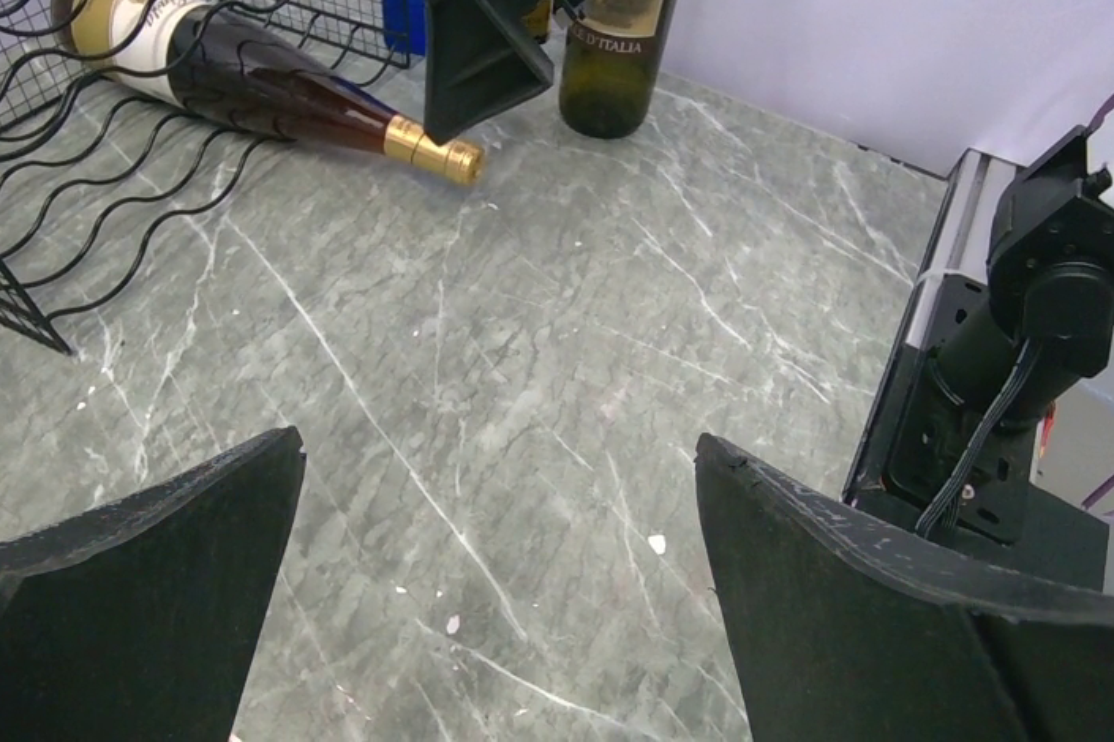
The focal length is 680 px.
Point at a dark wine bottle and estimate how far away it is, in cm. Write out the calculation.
Location: (239, 78)
Opposite edges: (247, 129), (283, 40)
Apparent span = √((283 - 247)² + (129 - 40)²) = 96 px
Physical span ≈ 6.6 cm
Distance from the camera = focal length · physical span / apparent span = 680 · 6.6 / 96 = 46.8 cm
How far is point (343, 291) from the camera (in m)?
0.42
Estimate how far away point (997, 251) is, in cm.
32.8
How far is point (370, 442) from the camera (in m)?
0.36
